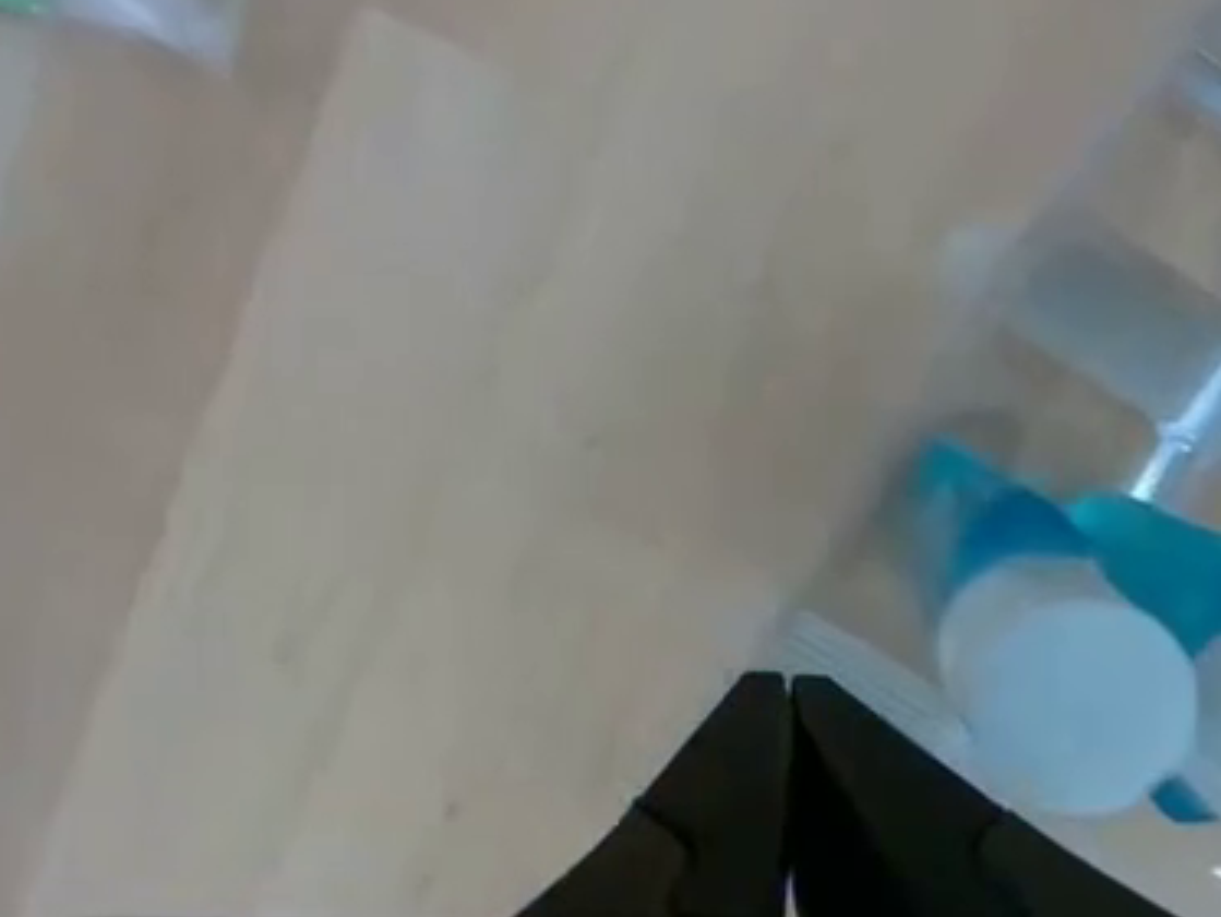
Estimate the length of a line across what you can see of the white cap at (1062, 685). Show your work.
Physical size ≈ 2.2 cm
Edge pixels: (967, 719), (1180, 645)
Size in pixels = √((1180 - 967)² + (719 - 645)²) = 225 px
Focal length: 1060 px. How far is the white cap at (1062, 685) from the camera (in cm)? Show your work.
Depth = focal length × physical size / size in pixels = 1060 × 2.2 / 225 = 10.4 cm
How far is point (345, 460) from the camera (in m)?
0.199
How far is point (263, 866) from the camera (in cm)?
21.5
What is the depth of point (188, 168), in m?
0.190
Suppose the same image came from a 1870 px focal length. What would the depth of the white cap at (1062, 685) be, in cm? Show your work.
Depth = focal length × physical size / size in pixels = 1870 × 2.2 / 225 = 18.3 cm
